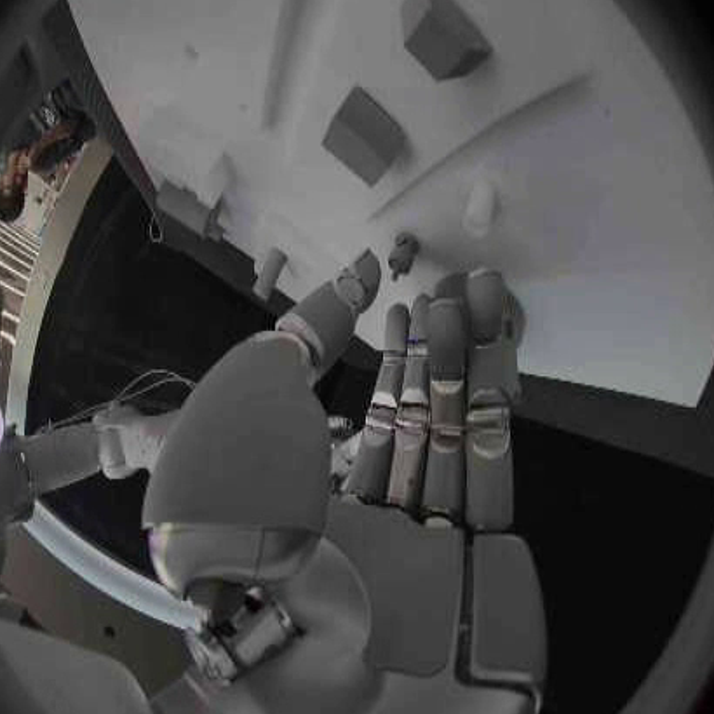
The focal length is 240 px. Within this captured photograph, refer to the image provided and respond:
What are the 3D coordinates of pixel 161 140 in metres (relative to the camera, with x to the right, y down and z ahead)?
(-0.131, -0.122, 0.101)

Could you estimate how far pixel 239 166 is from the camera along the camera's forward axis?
12.4cm

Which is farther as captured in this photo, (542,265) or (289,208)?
(289,208)

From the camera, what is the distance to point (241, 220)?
19.2 cm

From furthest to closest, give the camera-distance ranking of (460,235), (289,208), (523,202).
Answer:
1. (289,208)
2. (460,235)
3. (523,202)

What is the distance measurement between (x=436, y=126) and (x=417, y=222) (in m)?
0.049

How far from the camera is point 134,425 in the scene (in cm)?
27.4

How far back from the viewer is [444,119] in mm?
53

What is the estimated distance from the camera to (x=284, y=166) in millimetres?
110

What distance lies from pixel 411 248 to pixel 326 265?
0.085 m

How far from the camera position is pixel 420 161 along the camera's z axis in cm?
7.0

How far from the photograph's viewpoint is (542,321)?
4.31 inches

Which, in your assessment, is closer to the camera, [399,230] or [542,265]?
[542,265]

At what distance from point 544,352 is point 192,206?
294 mm

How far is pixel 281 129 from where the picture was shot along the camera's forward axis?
9.0cm

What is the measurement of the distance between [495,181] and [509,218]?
0.048 feet

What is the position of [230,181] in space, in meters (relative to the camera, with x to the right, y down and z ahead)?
(-0.092, -0.106, 0.143)
